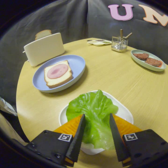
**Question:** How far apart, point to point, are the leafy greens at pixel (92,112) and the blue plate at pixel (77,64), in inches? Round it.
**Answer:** 9 inches

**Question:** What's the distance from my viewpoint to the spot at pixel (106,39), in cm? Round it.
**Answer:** The spot at pixel (106,39) sits about 67 centimeters away.

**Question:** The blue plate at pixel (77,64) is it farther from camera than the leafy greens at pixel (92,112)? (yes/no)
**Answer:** yes

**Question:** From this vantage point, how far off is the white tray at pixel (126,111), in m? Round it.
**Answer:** Looks like 0.14 meters.

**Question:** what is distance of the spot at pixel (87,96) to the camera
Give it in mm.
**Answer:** The depth is 174 millimeters.

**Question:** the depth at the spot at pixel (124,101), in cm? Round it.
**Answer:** 18 centimeters or so.

